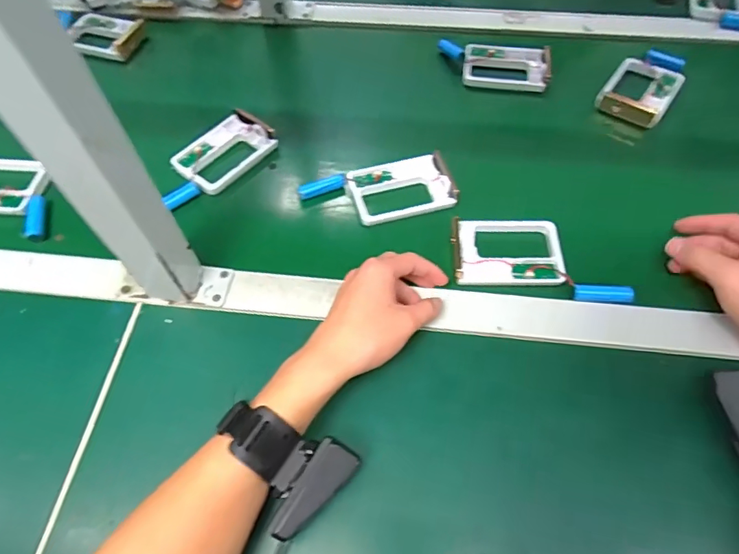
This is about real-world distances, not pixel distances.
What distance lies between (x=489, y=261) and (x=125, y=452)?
1.141ft

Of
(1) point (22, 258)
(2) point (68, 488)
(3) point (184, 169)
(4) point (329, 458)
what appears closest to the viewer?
(4) point (329, 458)

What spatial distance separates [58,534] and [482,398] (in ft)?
1.052

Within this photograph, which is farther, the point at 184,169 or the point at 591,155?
the point at 591,155

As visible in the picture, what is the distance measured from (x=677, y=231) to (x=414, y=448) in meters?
0.312

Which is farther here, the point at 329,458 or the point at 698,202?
the point at 698,202

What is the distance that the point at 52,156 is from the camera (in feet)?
0.934

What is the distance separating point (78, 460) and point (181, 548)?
0.478 ft

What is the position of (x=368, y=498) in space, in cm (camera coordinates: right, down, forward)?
(-0.1, 15.9, 34.7)

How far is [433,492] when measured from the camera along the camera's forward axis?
35.0 cm

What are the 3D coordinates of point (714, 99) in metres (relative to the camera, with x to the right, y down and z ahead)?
(0.725, -0.372, 1.020)

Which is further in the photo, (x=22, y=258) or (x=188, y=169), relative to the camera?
(x=22, y=258)

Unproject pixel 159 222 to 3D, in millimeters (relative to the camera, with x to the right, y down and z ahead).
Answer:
(-160, -41, 370)

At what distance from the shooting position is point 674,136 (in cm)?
110.5

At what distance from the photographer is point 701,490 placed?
34.2 centimetres

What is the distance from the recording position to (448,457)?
358mm

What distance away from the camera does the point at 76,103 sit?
0.266 m

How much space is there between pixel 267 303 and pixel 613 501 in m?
0.312

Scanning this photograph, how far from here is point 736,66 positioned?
96.6 cm

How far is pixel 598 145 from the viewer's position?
116.6 cm

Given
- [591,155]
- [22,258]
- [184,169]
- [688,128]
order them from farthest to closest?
[591,155]
[688,128]
[22,258]
[184,169]

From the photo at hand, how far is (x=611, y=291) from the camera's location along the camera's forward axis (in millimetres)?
426

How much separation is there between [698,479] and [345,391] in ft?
0.852
